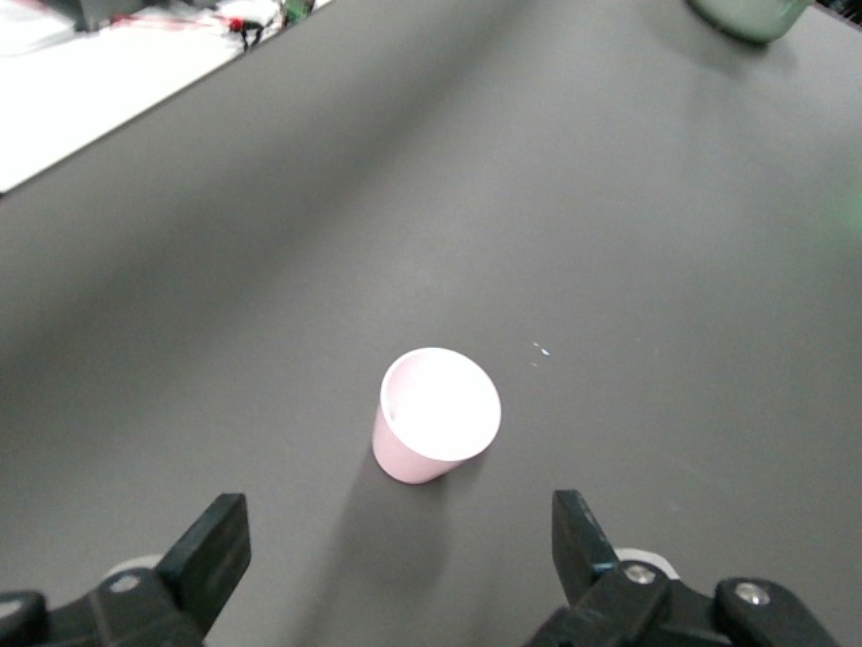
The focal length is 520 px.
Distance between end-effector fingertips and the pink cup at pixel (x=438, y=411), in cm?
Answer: The gap is 21.1 centimeters.
